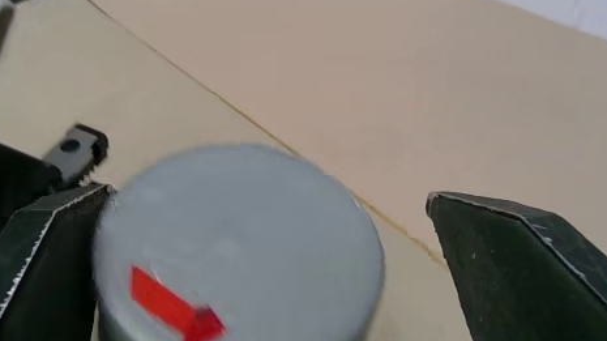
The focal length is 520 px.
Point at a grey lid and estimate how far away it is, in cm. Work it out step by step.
Location: (249, 233)
Edge pixels: (99, 287), (383, 262)
Size in the image = √((383 - 99)² + (287 - 262)²) = 285 px
True size ≈ 4.7 cm
Depth = focal length · true size / size in the image = 520 · 4.7 / 285 = 8.6 cm
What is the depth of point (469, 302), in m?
0.087
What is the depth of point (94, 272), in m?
0.084
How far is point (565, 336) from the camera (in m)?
0.065
